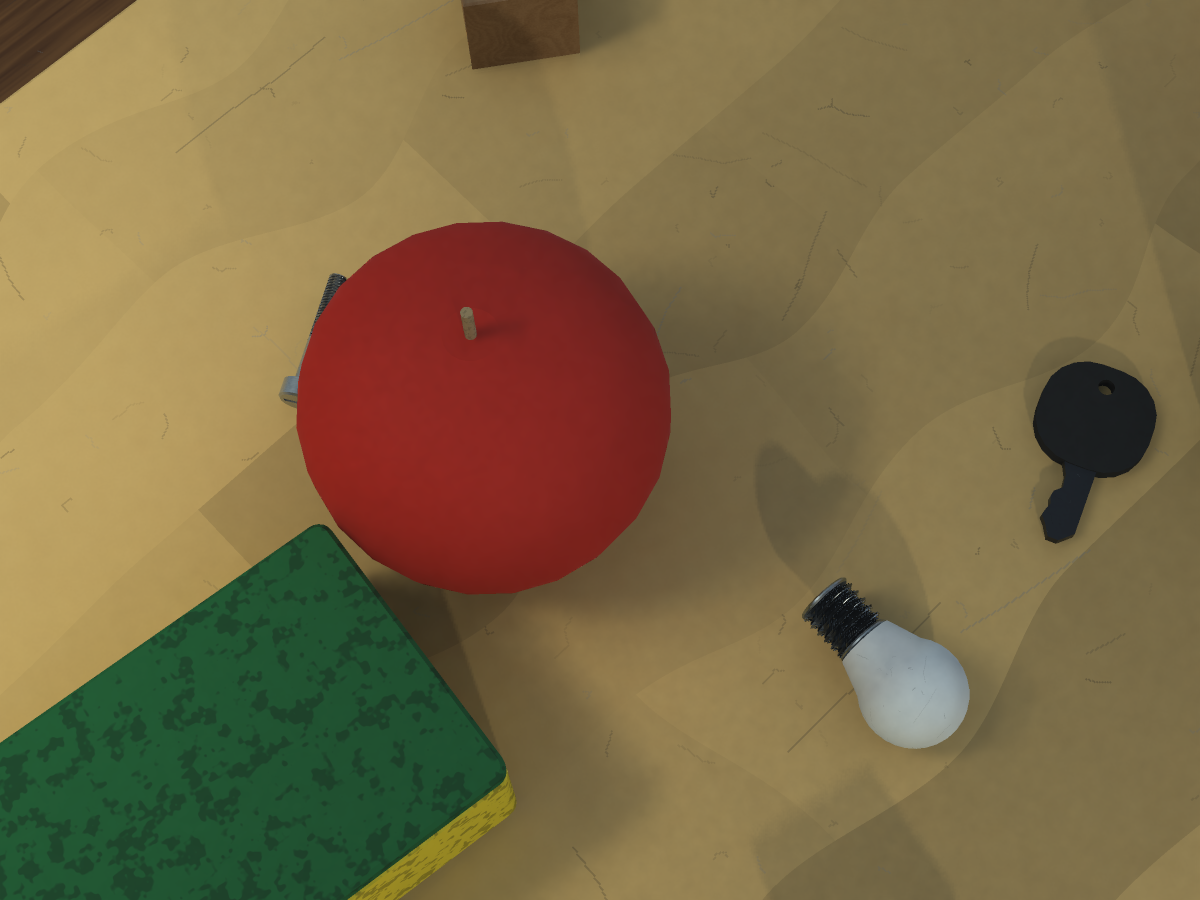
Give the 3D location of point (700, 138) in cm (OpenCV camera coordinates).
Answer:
(2.6, -8.1, 47.5)

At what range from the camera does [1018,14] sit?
19.16 inches

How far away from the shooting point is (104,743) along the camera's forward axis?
37.7 cm

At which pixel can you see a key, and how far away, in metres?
(1089, 435), 0.438 metres

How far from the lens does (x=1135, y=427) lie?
1.439ft

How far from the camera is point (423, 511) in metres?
0.373

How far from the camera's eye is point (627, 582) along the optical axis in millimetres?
430

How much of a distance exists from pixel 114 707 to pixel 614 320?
13.2 cm

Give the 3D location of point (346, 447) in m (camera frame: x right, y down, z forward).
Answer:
(-0.052, -0.001, 0.376)

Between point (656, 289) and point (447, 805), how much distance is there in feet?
0.491

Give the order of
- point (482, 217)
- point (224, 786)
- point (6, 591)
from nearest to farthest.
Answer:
1. point (224, 786)
2. point (6, 591)
3. point (482, 217)

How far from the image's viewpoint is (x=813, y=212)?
18.34 inches

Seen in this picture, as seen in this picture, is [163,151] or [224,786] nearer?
[224,786]

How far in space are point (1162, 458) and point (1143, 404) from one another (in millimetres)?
14

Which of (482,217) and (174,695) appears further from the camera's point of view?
(482,217)

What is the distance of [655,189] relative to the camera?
46.9 centimetres

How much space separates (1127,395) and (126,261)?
252mm

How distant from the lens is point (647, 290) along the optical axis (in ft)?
1.504
